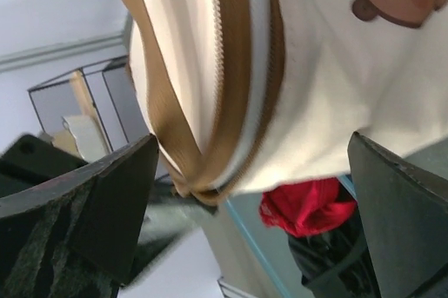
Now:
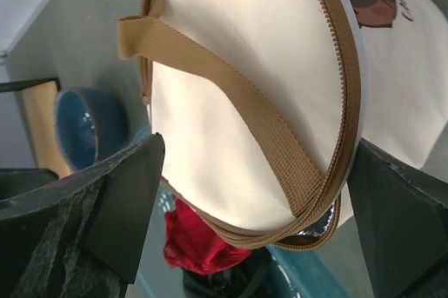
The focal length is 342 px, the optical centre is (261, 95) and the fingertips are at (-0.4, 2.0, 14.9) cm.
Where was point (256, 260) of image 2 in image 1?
[359, 221]
